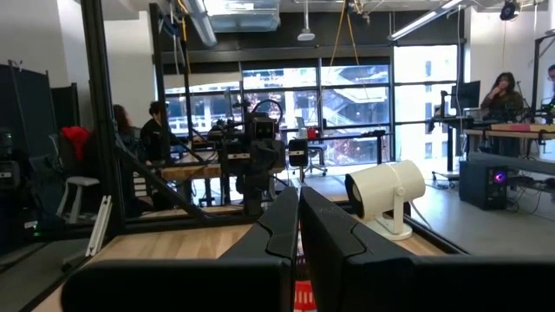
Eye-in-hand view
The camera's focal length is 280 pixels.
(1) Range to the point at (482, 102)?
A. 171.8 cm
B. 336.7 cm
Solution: B.
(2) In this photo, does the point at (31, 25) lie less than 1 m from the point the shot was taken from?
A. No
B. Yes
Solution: A.
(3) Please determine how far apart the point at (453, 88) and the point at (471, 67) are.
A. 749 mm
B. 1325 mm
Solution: B.
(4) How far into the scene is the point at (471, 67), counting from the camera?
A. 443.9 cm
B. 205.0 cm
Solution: A.
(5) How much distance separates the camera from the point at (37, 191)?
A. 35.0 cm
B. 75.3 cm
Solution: B.
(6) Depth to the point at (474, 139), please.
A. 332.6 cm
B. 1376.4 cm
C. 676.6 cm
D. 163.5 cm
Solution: A.
